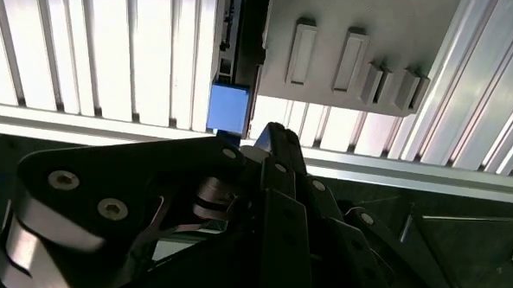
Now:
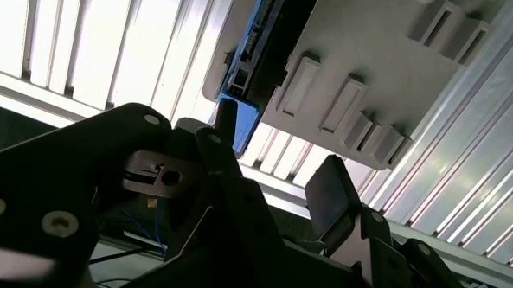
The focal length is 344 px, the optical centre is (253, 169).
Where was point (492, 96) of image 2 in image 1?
[512, 9]
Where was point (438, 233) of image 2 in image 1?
[484, 166]
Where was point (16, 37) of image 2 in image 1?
[44, 76]
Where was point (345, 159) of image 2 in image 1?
[367, 114]
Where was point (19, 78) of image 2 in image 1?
[56, 111]
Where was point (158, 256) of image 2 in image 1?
hidden
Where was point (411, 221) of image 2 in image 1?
[452, 160]
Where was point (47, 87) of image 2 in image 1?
[79, 113]
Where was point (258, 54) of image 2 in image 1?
[234, 40]
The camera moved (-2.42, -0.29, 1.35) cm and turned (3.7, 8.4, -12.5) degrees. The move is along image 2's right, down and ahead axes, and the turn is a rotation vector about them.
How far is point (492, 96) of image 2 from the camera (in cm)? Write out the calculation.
In image 1: (512, 9)
Lens distortion: small
With the camera's turn undone = (512, 9) rotated by (-3.7, -8.4, 12.5) degrees = (458, 96)
Parallax in x = 458 - 492 = -34 px
Pixels from centre = 458 - 253 = 205 px
Depth = (focal length * move right - pixels from centre * move ahead) / parallax = (344 * (-2.42) - 205 * 1.35) / (-34) = (-832.48 - 276.75) / (-34) = -1109.23 / (-34) = 32.6 cm
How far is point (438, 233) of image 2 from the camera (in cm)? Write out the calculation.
In image 1: (484, 166)
Lens distortion: small
With the camera's turn undone = (484, 166) rotated by (-3.7, -8.4, 12.5) degrees = (412, 229)
Parallax in x = 412 - 438 = -26 px
Pixels from centre = 412 - 253 = 159 px
Depth = (focal length * move right - pixels from centre * move ahead) / parallax = (344 * (-2.42) - 159 * 1.35) / (-26) = (-832.48 - 214.65) / (-26) = -1047.13 / (-26) = 40.3 cm
